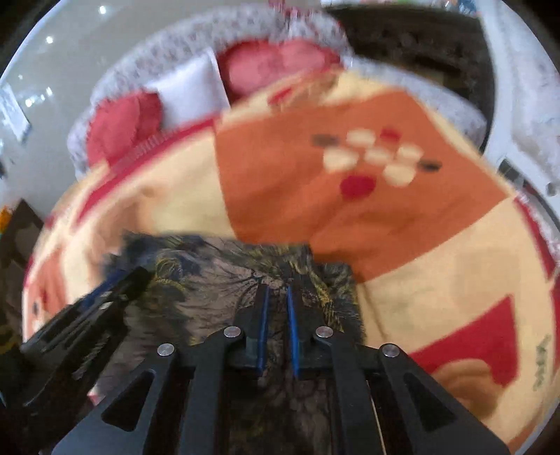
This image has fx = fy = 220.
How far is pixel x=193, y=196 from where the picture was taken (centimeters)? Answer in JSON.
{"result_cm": 20.2}
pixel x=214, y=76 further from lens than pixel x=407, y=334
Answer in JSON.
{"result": true}
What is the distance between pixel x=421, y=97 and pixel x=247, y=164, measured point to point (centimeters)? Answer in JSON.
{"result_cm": 52.4}
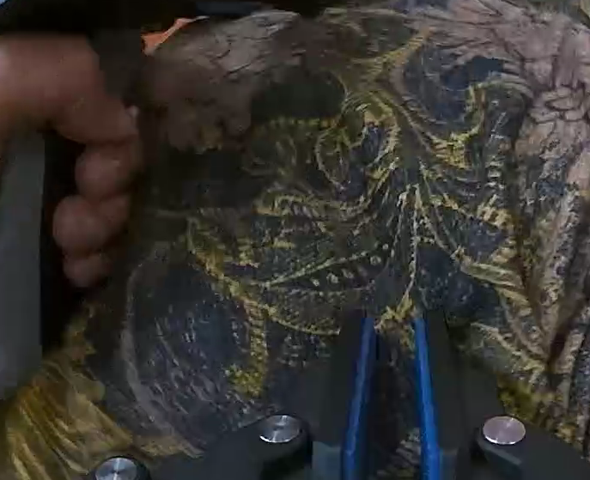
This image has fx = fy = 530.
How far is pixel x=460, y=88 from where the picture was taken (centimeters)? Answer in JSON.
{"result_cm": 14.7}
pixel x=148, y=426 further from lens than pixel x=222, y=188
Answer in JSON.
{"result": false}
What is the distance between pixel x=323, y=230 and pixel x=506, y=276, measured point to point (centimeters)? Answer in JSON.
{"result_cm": 4.9}
